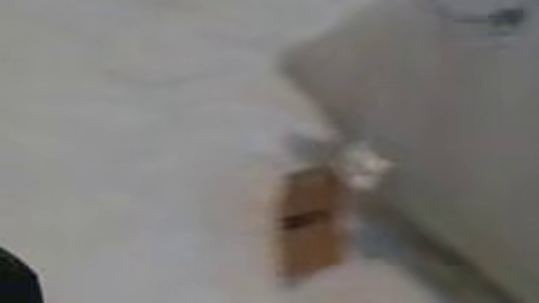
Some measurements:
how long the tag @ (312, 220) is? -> 1.9 in
